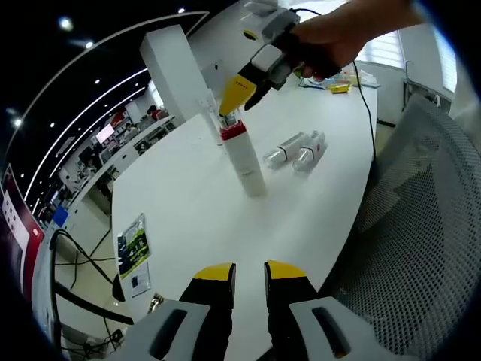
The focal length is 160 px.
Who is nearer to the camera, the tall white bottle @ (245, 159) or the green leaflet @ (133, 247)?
the tall white bottle

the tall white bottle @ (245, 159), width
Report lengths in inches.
1.4 inches

